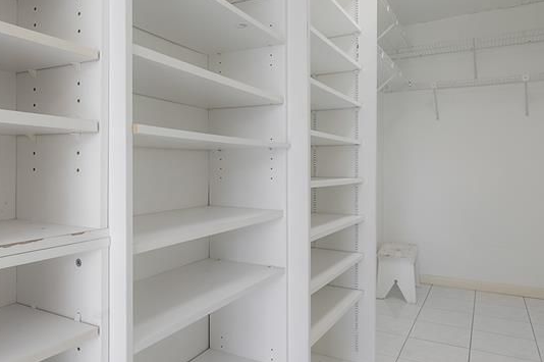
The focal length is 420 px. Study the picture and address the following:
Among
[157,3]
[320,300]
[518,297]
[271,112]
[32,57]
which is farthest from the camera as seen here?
[518,297]

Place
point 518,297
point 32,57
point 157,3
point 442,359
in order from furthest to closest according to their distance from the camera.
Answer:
point 518,297, point 442,359, point 157,3, point 32,57

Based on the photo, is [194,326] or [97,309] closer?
[97,309]

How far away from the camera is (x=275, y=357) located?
1.56m

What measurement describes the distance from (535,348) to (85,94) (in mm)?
3228

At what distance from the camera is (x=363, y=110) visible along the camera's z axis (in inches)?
99.3

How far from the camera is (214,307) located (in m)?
1.19

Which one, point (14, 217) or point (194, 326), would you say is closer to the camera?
point (14, 217)

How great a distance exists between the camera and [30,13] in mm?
909

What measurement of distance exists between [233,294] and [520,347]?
251 centimetres

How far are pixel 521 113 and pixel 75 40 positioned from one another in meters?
4.21

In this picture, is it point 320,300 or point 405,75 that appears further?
point 405,75

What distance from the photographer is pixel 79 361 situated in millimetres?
840

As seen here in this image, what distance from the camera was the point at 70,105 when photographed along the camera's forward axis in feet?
2.80

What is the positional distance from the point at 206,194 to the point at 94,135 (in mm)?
940

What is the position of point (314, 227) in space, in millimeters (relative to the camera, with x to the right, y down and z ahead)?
(178, 210, 1891)

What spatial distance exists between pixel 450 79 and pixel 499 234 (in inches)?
61.4

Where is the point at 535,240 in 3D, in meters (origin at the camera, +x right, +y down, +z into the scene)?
(2.38, 0.54, 4.04)

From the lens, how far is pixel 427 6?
3868mm

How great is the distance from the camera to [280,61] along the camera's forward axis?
1.56 metres

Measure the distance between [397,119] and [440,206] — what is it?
99 centimetres

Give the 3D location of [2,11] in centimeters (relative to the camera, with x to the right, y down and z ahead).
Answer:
(-62, -39, 90)

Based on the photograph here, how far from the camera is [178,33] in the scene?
1.46m
